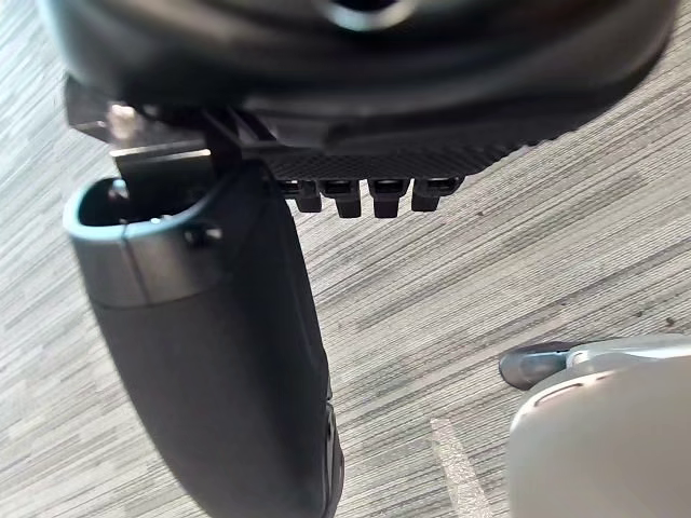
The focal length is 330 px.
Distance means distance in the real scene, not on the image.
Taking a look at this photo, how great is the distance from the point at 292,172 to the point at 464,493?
663mm

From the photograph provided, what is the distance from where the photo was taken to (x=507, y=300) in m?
0.571

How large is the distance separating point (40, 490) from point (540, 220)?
1.401 metres

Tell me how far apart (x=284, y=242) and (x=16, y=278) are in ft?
4.870

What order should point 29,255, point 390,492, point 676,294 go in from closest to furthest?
point 676,294
point 390,492
point 29,255

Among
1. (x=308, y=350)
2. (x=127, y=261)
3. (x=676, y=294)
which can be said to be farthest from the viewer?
(x=676, y=294)

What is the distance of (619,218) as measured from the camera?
0.537 metres

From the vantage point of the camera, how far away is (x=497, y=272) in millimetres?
583

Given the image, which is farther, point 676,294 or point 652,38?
point 676,294

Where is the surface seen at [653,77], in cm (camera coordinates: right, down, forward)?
(50.9, -31.7, 54.2)

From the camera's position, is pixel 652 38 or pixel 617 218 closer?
pixel 652 38

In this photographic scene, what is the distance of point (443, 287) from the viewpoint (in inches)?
23.93

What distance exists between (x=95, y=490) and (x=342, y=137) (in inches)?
44.81

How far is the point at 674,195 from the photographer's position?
51.7 centimetres

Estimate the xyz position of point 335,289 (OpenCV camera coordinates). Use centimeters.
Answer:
(-3.7, 5.4, 67.5)

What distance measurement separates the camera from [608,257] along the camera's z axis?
0.534 m

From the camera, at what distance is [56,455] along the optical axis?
2.818ft

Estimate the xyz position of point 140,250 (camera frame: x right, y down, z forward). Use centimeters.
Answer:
(-2.7, -0.2, 4.1)

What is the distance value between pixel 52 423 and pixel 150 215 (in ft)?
4.053

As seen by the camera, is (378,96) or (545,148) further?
(545,148)

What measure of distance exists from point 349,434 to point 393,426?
8.9 cm

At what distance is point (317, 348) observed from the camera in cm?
7.1

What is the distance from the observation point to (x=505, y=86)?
4.9 centimetres
